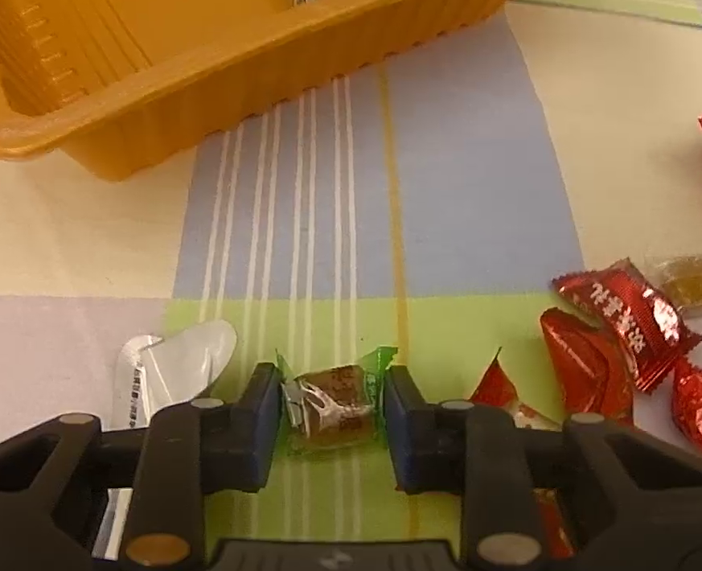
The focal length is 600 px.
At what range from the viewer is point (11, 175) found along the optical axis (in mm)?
213

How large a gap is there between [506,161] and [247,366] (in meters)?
0.132

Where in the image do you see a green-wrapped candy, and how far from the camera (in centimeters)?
[332, 409], 15.5 centimeters

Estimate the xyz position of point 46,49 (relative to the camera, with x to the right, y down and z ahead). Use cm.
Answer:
(-14.6, -11.0, 24.3)

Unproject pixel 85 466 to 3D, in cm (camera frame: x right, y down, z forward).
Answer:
(-4.0, 2.9, 8.3)

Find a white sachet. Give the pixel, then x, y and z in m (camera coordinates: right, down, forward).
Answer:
(170, 371), at (-0.051, 0.025, 0.163)

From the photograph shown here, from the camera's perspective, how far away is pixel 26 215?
205 mm

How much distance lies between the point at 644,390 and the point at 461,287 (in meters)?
0.074

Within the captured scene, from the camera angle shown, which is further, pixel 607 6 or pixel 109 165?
pixel 607 6

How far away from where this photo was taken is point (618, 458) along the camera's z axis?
0.280 feet

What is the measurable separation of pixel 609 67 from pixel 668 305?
14.5 cm

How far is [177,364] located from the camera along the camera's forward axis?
6.48 inches

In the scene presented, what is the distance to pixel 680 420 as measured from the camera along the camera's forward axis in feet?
0.581

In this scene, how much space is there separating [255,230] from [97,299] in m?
0.061

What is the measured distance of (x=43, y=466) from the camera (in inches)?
3.23

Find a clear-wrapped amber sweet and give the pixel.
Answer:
[690, 281]

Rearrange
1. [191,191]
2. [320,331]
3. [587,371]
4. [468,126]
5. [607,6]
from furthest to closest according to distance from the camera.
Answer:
[607,6]
[468,126]
[191,191]
[320,331]
[587,371]

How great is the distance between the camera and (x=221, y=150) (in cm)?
22.7

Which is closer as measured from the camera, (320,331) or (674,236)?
(320,331)

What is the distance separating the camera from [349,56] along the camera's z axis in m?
0.231
